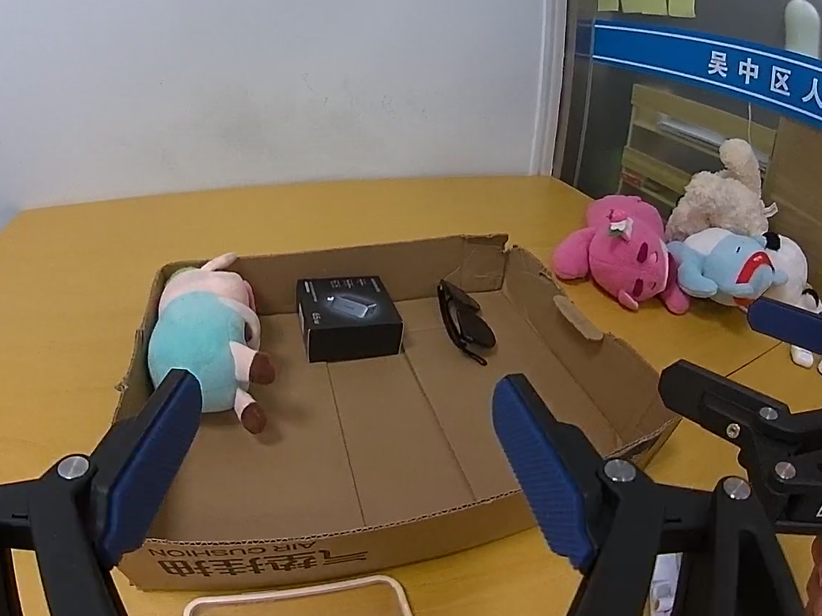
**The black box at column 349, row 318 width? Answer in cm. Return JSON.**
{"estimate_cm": 10.3}

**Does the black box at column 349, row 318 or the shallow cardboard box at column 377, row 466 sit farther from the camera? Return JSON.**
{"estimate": "black box"}

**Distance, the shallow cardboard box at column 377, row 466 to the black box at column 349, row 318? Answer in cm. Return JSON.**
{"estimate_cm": 16.1}

